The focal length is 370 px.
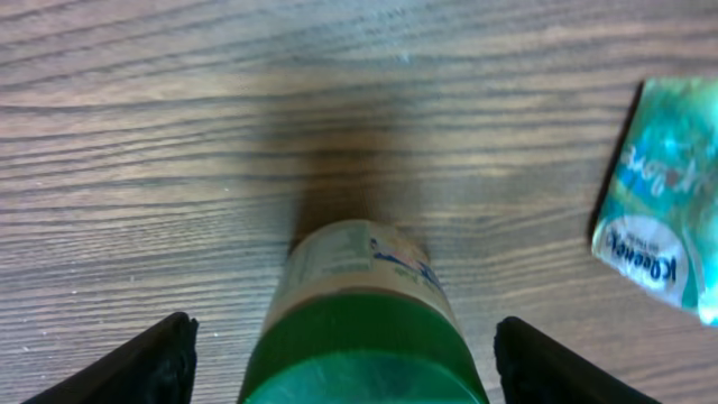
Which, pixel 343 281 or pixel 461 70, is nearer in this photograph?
pixel 343 281

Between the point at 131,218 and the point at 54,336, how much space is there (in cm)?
7.5

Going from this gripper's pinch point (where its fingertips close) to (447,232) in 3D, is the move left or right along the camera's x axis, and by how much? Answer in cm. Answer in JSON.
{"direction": "right", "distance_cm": 4.0}

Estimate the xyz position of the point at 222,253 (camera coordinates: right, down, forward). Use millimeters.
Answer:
(-59, 23, 160)

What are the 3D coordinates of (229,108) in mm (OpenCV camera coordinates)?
(-50, -36, 142)

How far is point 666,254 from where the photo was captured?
0.123 m

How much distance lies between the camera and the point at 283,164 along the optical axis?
149 mm

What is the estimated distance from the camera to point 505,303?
6.70 inches

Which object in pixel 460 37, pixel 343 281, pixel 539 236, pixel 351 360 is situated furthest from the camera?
pixel 539 236

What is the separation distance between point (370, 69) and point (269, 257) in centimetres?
9.0

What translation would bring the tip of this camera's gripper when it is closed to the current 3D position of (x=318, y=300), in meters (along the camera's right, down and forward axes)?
(-0.010, -0.008, 0.003)

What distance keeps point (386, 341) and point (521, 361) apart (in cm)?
3.2

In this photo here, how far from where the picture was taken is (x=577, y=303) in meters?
0.171

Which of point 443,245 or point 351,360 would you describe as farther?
point 443,245

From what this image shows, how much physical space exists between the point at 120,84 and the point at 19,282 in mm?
104

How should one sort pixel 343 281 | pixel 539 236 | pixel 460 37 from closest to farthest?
pixel 343 281 → pixel 460 37 → pixel 539 236

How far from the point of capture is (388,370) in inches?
3.04

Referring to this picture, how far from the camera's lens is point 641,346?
0.178 m

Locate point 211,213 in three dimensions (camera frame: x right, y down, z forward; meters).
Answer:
(-0.061, 0.006, 0.155)

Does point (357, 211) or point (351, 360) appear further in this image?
point (357, 211)

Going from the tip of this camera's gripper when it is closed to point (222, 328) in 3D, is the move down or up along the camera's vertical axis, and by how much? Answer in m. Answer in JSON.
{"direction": "down", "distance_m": 0.025}

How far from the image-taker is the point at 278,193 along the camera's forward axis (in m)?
0.153

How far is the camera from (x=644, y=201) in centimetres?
13.3

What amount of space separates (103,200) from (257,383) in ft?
0.390

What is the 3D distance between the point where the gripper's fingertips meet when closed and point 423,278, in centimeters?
3.6

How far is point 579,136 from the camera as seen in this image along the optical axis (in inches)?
5.84

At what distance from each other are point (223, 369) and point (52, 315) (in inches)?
3.25
